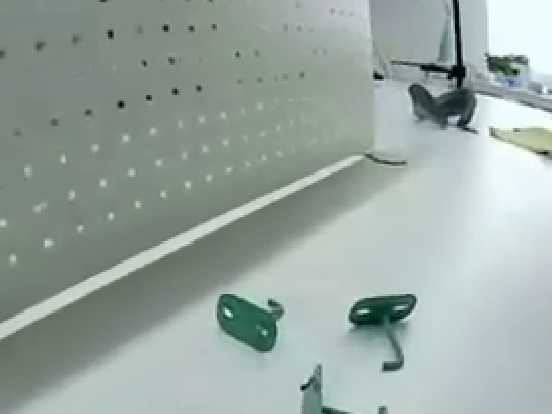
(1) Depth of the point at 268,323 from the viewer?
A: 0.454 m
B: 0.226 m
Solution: B
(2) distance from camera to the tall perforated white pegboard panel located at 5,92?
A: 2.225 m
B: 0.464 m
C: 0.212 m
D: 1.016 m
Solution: C
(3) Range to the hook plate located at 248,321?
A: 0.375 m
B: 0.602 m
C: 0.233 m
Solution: C
